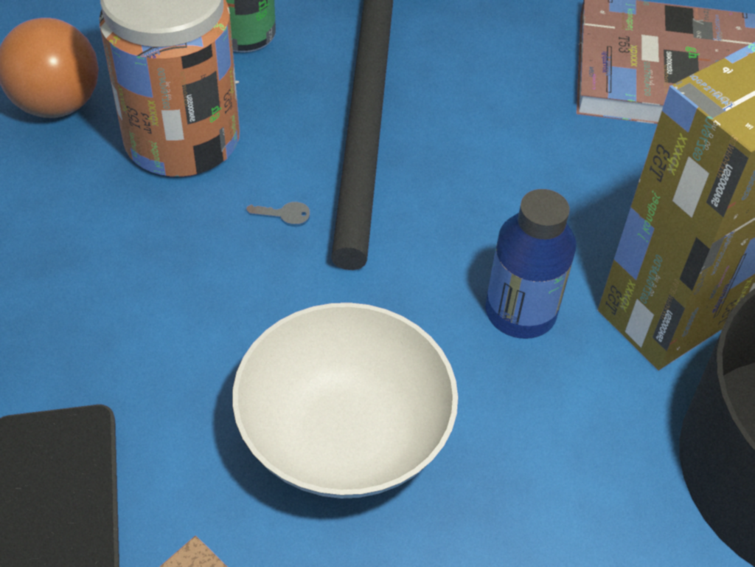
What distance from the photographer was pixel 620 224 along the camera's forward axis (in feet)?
2.670

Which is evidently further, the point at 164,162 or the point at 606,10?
the point at 606,10

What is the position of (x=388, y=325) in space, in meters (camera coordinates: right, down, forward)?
(0.007, 0.027, 0.705)

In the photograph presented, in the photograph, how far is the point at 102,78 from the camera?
2.919 feet

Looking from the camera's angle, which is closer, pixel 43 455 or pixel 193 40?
pixel 43 455

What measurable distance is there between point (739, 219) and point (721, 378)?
9.1 centimetres

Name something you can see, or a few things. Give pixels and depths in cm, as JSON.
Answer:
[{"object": "bottle", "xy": [531, 266], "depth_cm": 69.0}, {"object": "bowl", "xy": [345, 399], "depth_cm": 70.9}]

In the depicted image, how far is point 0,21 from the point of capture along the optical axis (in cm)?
92.8

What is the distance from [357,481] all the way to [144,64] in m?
0.307

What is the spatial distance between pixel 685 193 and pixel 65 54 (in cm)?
45.5

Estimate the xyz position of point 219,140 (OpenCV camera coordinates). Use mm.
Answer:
(-115, -104, 811)

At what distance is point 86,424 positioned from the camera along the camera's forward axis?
68.6cm

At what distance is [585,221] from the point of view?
814mm

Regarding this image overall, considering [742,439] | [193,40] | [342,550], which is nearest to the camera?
[742,439]

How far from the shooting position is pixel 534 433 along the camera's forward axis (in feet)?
2.306

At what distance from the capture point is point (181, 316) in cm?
74.9

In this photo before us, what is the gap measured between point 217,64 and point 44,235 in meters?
0.173

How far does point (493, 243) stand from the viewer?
0.798 metres
